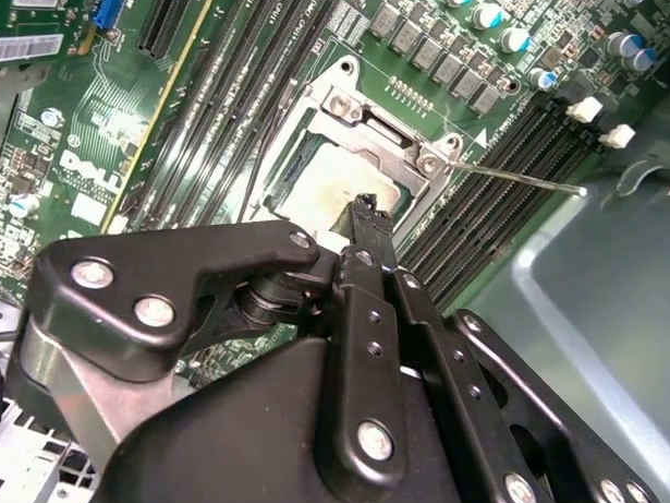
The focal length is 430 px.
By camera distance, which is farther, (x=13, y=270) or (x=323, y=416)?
(x=13, y=270)

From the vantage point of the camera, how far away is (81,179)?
19.1 cm

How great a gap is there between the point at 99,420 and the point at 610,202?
0.205 m

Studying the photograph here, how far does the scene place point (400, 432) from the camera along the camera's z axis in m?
0.067

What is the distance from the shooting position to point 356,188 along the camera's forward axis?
189mm

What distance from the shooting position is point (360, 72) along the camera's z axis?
17.4 cm

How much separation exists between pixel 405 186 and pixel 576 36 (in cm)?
8.8

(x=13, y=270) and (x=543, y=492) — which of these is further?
(x=13, y=270)

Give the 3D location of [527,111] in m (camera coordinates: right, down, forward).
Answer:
(0.081, -0.058, 0.180)

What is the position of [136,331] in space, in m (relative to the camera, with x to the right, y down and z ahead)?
(-0.030, 0.012, 0.064)

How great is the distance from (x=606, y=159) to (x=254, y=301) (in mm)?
172

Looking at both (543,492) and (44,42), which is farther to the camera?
(44,42)

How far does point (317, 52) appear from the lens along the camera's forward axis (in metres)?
0.169

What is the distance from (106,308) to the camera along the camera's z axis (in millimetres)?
64

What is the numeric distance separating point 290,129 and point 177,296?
0.407 feet

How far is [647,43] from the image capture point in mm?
172

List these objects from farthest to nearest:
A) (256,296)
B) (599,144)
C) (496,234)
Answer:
(496,234) > (599,144) > (256,296)

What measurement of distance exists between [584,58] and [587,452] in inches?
6.10

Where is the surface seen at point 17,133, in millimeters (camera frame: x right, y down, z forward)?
(-135, -50, 180)

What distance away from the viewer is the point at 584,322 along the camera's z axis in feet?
0.557

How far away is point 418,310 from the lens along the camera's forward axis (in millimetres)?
113

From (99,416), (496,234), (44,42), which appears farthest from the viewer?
(496,234)
